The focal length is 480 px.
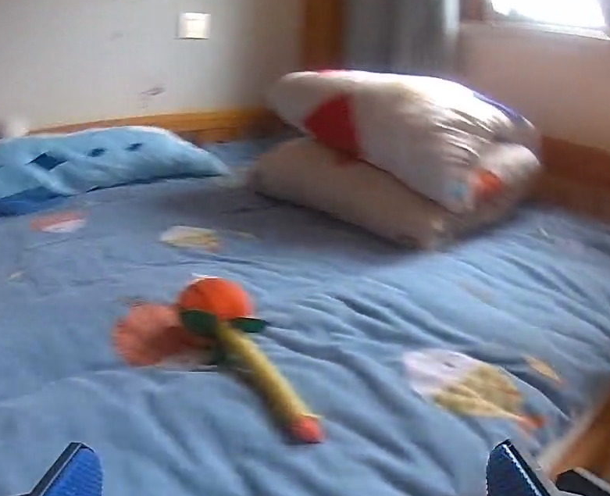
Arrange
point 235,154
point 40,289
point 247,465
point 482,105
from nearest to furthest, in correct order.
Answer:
point 247,465, point 40,289, point 482,105, point 235,154

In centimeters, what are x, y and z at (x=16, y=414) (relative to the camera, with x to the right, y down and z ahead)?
(-27.0, 14.7, 36.9)

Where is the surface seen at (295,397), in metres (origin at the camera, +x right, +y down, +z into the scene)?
(-0.008, 0.131, 0.409)

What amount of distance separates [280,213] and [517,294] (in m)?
0.566

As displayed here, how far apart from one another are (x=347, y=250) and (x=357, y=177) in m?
0.173

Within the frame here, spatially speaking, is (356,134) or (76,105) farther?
(76,105)

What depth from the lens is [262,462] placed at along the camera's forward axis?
353 mm

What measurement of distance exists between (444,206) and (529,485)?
790 mm

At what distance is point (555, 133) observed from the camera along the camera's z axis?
110.2cm

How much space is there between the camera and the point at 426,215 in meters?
0.832

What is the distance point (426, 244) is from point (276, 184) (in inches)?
16.66

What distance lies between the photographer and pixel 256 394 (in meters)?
0.423

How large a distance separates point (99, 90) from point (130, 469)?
1.272m

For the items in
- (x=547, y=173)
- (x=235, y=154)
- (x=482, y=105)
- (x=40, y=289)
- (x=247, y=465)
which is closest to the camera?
(x=247, y=465)

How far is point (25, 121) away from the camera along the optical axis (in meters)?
1.145

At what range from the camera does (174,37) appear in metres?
1.408

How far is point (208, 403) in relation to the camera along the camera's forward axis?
407 mm

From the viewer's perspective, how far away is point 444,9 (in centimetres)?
126.3

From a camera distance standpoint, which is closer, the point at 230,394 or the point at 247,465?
the point at 247,465

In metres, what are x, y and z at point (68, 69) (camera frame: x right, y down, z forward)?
(-0.683, -0.547, 1.224)

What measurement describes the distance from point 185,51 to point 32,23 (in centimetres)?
51.1

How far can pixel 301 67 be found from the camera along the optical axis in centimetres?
173.3

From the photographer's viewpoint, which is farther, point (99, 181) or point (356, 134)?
point (99, 181)
